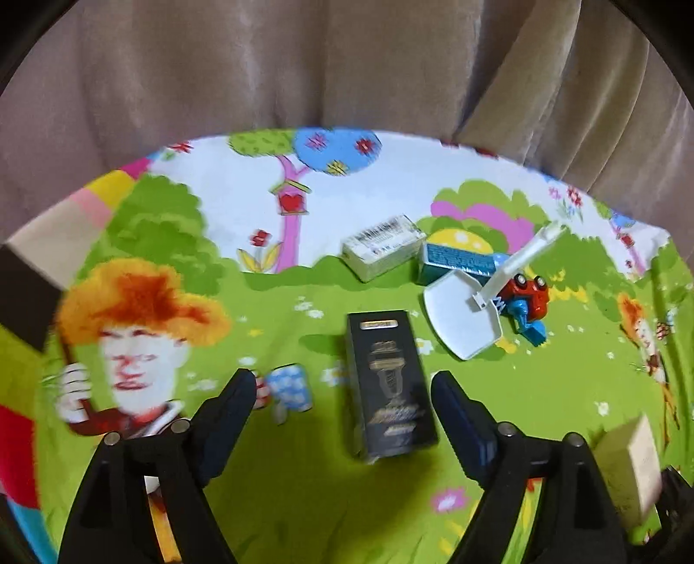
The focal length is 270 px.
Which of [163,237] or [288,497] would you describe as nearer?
[288,497]

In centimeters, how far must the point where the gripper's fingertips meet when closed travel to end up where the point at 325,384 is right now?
4.2

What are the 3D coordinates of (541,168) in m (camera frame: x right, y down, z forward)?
(0.318, -0.209, 0.301)

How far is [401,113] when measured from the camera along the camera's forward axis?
0.251 meters

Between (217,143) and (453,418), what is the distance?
0.337 meters

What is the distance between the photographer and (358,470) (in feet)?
0.437

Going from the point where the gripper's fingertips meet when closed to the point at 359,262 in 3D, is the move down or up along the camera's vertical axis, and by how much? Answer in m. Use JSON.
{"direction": "up", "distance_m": 0.064}

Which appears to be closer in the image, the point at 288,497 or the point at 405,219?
the point at 288,497

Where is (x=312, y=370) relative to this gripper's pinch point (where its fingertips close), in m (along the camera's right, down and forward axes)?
(-0.019, 0.012, 0.041)

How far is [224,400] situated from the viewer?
3.34 inches

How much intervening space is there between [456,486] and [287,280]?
0.655ft

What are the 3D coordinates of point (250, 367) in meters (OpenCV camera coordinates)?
(-0.062, 0.046, 0.169)

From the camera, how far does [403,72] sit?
0.668ft

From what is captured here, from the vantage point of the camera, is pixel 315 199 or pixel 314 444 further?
pixel 315 199

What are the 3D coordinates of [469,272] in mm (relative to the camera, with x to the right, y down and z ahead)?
(103, -22, 199)

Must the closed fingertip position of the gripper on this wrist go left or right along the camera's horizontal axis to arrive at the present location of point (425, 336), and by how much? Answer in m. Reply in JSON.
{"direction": "right", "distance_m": 0.062}

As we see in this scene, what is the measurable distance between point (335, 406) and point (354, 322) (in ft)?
0.181

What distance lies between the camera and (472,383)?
0.553ft

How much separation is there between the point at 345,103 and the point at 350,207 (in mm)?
130

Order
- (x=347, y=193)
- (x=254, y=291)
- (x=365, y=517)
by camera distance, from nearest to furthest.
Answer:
1. (x=365, y=517)
2. (x=254, y=291)
3. (x=347, y=193)

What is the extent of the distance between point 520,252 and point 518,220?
0.168m

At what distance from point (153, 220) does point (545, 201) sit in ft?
1.542

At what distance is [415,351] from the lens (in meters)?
0.140

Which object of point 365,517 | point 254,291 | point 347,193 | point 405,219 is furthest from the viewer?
point 347,193

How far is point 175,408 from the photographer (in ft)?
0.467

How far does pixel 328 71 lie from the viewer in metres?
0.211

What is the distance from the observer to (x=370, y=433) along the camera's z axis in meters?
0.113
